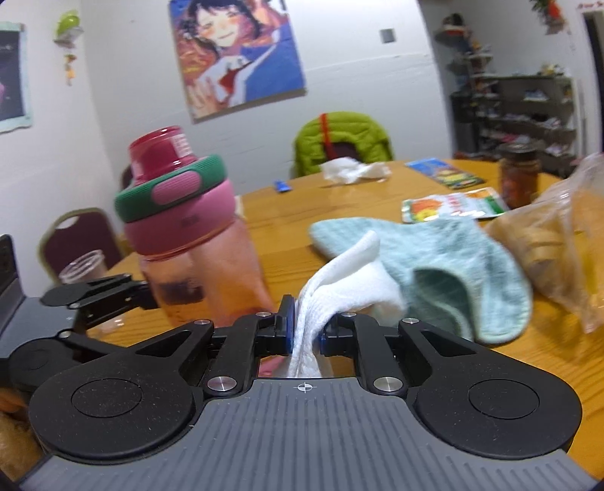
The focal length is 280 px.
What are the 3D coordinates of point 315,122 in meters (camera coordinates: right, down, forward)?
(0.039, -0.659, 1.489)

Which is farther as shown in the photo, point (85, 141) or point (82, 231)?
point (85, 141)

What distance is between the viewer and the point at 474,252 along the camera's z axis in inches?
7.55

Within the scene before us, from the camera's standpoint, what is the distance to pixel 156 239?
142 millimetres

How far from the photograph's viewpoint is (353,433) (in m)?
0.042

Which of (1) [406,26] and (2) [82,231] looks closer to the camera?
(2) [82,231]

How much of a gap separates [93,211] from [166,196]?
1.260 meters

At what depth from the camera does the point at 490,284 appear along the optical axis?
21.6 cm

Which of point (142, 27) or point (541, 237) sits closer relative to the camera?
point (541, 237)

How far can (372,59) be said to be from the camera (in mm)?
1449

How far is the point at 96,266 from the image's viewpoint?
29.1 cm

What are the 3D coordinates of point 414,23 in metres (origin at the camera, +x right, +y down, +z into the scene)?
(0.689, -1.412, 1.332)

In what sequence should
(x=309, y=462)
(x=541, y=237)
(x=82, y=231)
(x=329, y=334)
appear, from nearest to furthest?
1. (x=309, y=462)
2. (x=329, y=334)
3. (x=541, y=237)
4. (x=82, y=231)

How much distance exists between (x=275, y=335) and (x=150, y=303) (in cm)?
14.6

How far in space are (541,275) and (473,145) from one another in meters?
3.892

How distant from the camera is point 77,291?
16.5 cm

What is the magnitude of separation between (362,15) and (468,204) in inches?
65.08

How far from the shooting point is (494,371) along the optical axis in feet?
0.183

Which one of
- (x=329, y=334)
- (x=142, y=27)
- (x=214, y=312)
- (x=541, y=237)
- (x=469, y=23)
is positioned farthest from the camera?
(x=469, y=23)

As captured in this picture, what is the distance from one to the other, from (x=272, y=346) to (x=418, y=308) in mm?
149

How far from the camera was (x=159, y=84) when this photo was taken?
1445 mm

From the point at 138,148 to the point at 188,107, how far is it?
5.683ft

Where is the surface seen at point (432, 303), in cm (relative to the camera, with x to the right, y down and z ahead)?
(9.1, 4.7, 18.9)
